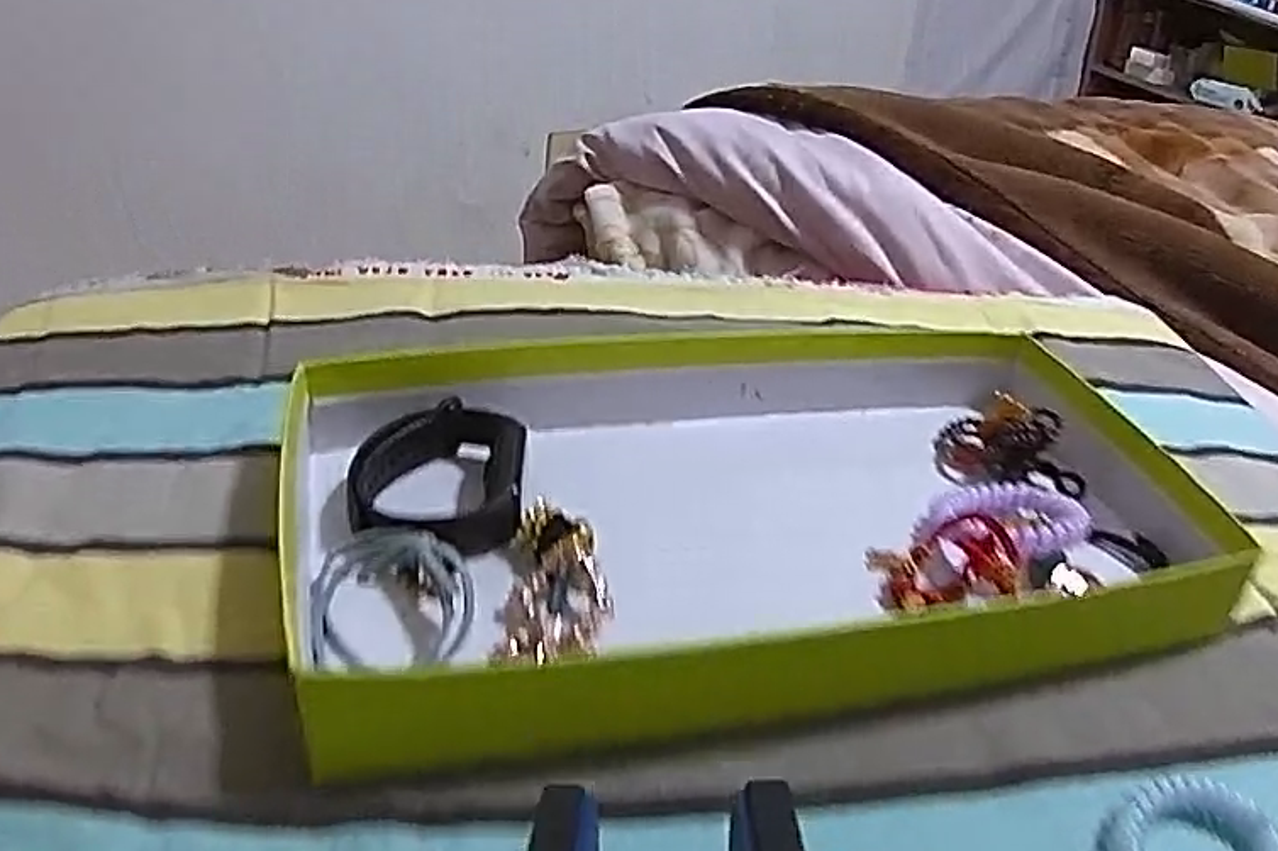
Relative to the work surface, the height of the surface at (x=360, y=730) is 0.7 inches.
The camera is 7.3 inches above the work surface.
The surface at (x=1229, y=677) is 0.0 inches above the work surface.
